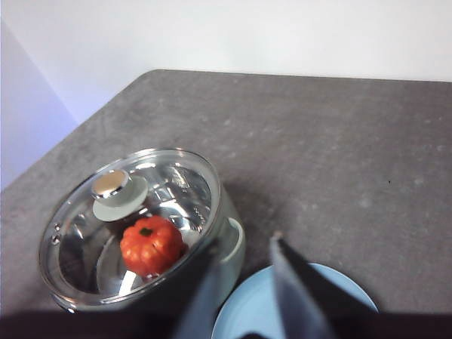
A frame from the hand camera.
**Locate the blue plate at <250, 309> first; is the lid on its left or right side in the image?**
left

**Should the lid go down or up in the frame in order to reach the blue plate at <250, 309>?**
down

